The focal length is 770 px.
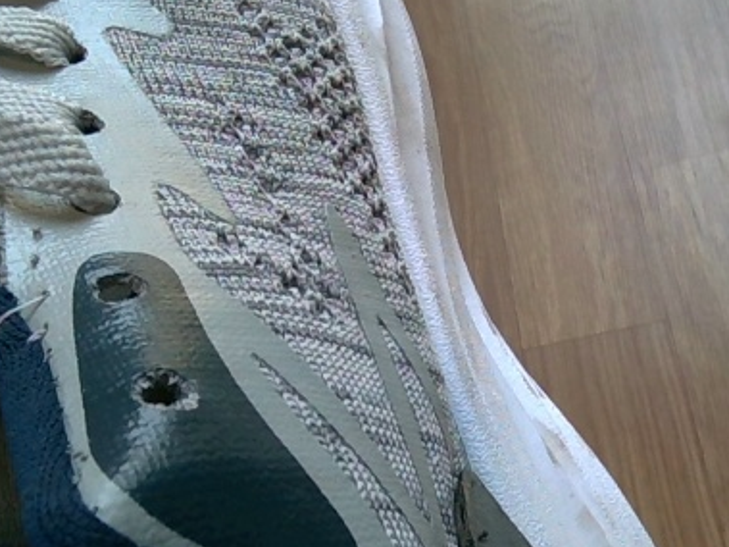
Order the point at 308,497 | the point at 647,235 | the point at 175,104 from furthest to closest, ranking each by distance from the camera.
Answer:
the point at 647,235
the point at 175,104
the point at 308,497

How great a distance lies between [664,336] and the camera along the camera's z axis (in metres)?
0.54

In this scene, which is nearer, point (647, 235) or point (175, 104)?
point (175, 104)

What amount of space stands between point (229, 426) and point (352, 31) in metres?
0.09

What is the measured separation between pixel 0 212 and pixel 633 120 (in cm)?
61.7

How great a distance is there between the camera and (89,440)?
61 millimetres

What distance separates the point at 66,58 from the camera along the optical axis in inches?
3.78

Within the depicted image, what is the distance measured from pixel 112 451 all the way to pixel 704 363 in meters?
0.53

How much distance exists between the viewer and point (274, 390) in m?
0.07

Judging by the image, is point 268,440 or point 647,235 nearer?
point 268,440

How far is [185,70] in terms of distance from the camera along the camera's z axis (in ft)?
0.34

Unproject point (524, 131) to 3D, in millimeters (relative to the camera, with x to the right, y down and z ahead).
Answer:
(137, -121, 664)

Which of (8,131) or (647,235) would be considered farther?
(647,235)

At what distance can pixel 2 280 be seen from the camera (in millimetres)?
73

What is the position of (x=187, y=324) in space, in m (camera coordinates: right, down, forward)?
(-0.016, 0.005, 0.070)

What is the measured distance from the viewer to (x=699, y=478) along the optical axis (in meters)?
0.49

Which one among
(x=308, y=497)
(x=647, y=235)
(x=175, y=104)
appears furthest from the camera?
(x=647, y=235)

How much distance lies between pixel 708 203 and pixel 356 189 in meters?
0.53

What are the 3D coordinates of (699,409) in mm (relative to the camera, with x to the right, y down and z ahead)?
(229, 93, 514)

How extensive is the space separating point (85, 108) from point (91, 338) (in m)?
0.03

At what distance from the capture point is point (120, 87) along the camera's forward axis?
0.310 ft

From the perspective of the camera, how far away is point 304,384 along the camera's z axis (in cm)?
7.3

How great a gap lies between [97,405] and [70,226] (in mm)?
21
